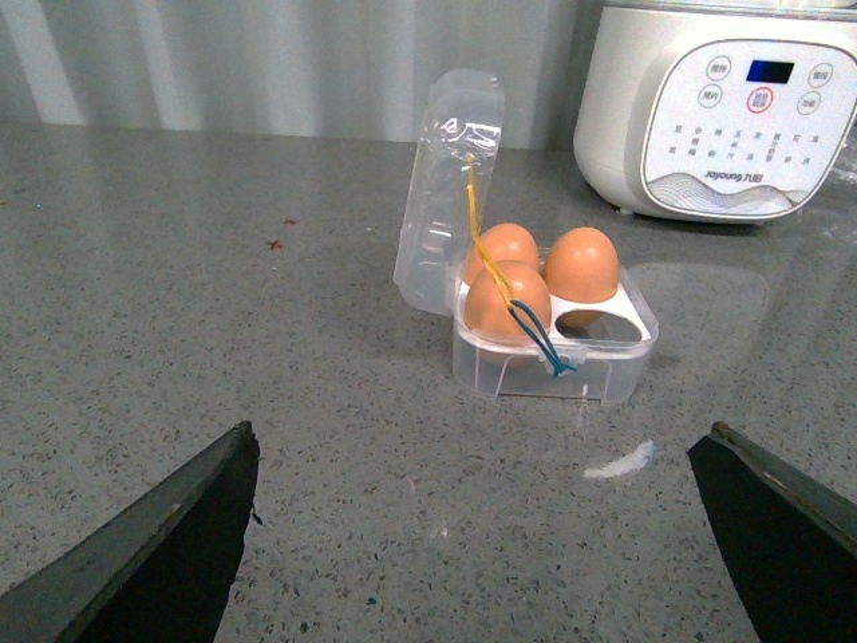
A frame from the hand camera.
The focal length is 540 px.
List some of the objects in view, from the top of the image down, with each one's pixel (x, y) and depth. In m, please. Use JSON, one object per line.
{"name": "white rice cooker", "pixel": [710, 111], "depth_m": 0.406}
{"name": "brown egg", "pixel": [505, 241], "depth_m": 0.284}
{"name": "brown egg", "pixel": [583, 265], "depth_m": 0.283}
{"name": "brown egg", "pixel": [486, 311], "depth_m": 0.246}
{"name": "clear plastic egg carton", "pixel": [608, 356], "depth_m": 0.245}

